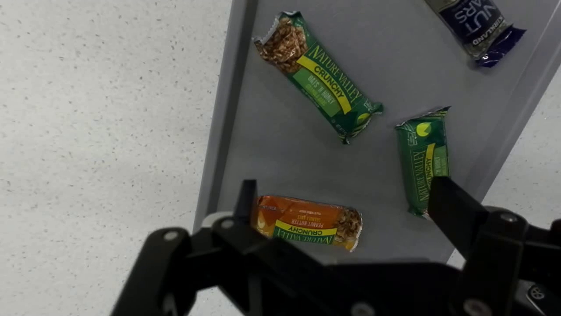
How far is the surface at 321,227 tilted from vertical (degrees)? 82
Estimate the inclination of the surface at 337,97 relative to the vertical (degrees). 86
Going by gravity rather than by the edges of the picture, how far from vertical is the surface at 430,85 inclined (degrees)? 90
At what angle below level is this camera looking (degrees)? 65
